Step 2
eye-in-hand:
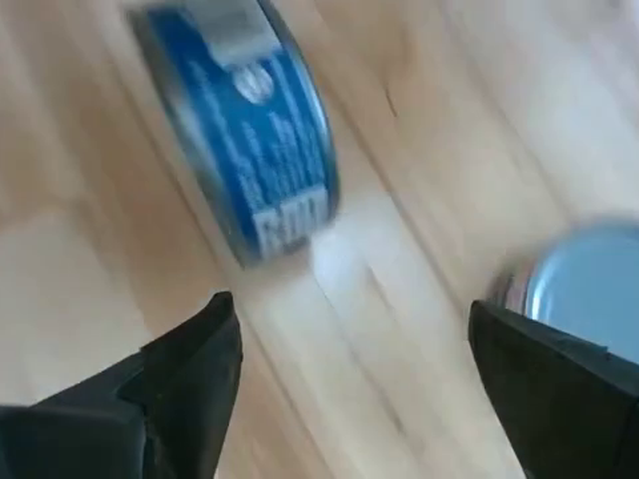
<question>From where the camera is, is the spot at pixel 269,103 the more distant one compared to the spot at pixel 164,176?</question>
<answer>No.</answer>
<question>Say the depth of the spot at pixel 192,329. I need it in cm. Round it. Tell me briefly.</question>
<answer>Roughly 9 cm from the viewpoint.</answer>
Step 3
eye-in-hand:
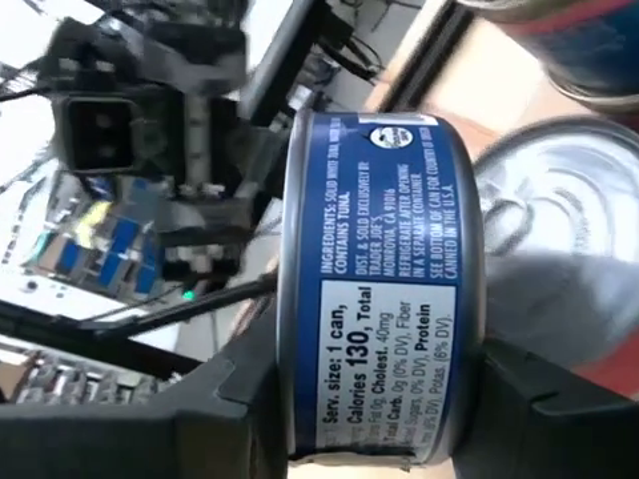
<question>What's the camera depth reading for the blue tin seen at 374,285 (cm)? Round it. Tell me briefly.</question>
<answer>7 cm from the camera.</answer>
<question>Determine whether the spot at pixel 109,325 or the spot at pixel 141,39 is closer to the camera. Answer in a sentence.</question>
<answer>The spot at pixel 141,39 is closer.</answer>
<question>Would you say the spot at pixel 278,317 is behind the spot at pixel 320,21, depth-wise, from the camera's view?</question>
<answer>No.</answer>
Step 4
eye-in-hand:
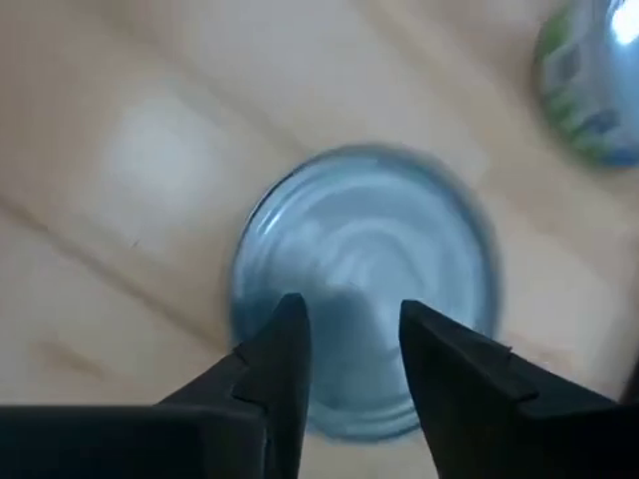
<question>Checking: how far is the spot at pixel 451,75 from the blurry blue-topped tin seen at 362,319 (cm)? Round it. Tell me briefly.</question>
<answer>Around 11 cm, point to point.</answer>
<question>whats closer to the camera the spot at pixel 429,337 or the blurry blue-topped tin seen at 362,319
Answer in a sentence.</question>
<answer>The spot at pixel 429,337 is closest.</answer>
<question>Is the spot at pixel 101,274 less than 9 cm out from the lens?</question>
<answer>No.</answer>
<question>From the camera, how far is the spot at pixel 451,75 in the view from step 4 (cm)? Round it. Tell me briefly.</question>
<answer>Close to 18 cm.</answer>
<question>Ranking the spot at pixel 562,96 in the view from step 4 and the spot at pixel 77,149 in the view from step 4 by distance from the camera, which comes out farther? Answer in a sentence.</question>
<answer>My answer is the spot at pixel 562,96 in the view from step 4.</answer>
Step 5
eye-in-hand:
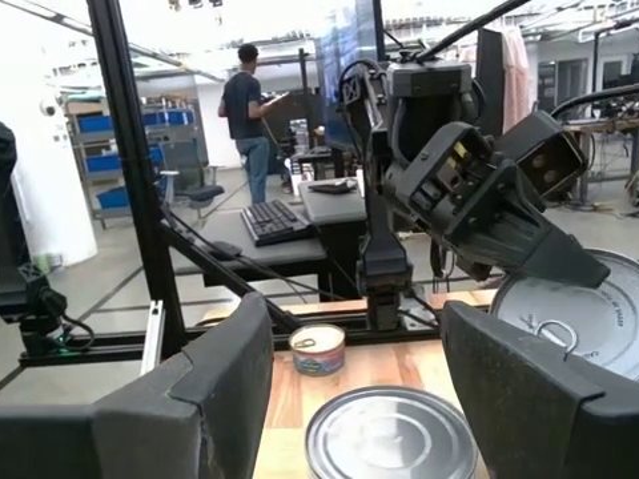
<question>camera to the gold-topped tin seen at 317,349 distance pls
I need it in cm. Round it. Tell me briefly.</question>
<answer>About 64 cm from the camera.</answer>
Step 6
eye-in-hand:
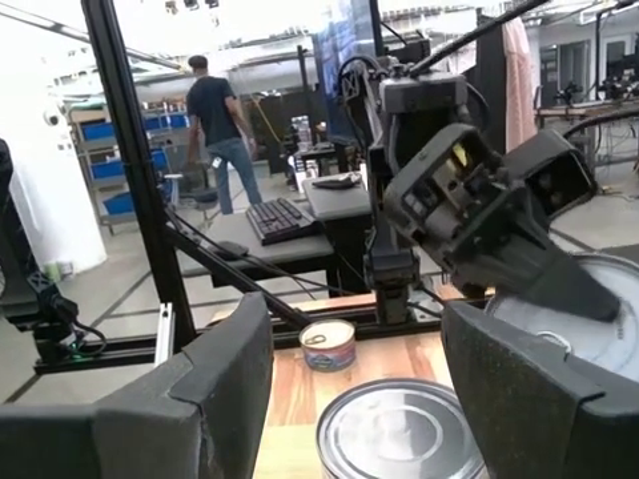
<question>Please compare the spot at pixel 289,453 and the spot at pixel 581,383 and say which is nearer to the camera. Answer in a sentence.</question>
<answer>The spot at pixel 581,383 sits closer.</answer>
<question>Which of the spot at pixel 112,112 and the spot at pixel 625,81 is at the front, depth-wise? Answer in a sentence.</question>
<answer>The spot at pixel 112,112 is nearer.</answer>
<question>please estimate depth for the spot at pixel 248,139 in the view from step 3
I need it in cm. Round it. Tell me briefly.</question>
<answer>Looks like 28 cm.</answer>
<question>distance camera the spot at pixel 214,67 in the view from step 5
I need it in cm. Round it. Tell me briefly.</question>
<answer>Somewhere near 499 cm.</answer>
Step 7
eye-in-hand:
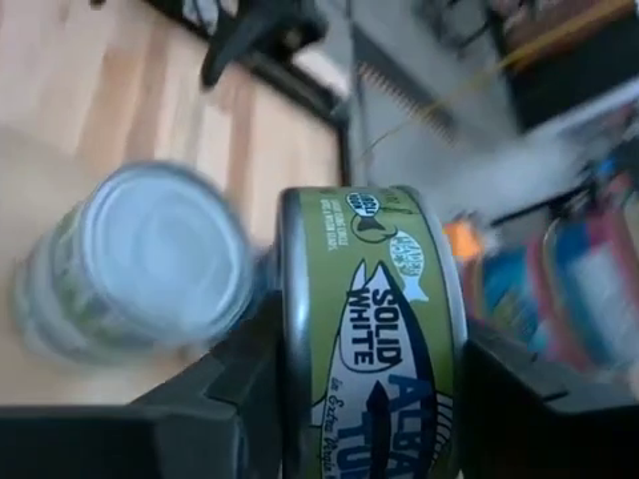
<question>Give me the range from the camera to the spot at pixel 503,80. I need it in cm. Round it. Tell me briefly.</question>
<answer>Roughly 582 cm from the viewpoint.</answer>
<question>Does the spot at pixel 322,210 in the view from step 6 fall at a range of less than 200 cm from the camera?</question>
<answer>Yes.</answer>
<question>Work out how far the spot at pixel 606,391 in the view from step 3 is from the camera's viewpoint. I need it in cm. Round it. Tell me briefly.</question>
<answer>Around 6 cm.</answer>
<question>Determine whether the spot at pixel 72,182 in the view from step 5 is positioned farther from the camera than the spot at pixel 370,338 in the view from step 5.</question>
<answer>Yes.</answer>
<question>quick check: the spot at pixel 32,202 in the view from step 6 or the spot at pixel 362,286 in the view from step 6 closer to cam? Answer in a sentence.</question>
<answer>The spot at pixel 362,286 in the view from step 6 is closer.</answer>
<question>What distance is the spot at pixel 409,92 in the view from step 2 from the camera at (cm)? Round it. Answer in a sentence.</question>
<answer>It's about 20 cm away.</answer>
